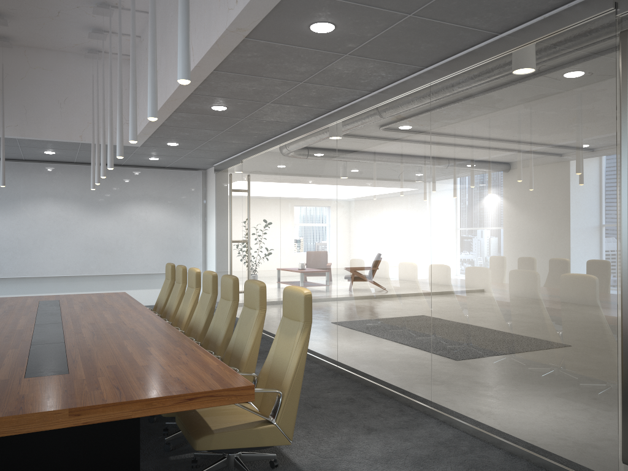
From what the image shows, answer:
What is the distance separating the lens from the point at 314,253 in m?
7.91

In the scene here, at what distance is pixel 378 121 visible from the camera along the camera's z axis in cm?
635

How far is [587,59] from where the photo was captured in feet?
12.7

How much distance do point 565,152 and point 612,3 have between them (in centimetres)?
103

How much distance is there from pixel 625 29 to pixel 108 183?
11072 millimetres

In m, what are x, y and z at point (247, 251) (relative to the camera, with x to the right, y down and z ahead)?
(-1.30, 0.32, 10.60)

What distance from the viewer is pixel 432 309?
215 inches

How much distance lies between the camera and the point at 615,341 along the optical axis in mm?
3688

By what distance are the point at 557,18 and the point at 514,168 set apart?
1158 millimetres

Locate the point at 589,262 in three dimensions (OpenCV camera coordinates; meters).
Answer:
(1.96, 0.19, 3.86)

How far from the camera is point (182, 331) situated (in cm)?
661

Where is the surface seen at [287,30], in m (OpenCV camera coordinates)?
(-0.21, -1.68, 4.48)

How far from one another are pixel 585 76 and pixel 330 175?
3.97 meters

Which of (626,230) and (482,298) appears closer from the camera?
(626,230)

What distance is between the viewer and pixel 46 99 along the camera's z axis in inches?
362

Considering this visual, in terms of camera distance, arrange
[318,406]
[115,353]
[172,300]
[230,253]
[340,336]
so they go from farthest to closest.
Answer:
[230,253] → [172,300] → [340,336] → [318,406] → [115,353]

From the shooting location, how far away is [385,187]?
622cm

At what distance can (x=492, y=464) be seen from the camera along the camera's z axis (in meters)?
4.30

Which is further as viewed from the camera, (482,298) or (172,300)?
(172,300)

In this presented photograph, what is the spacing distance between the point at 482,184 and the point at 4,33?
7752 mm

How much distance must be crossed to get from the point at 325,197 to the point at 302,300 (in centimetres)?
354

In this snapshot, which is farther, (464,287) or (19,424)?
(464,287)

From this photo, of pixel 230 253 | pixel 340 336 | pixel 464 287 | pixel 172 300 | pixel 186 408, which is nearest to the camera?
pixel 186 408
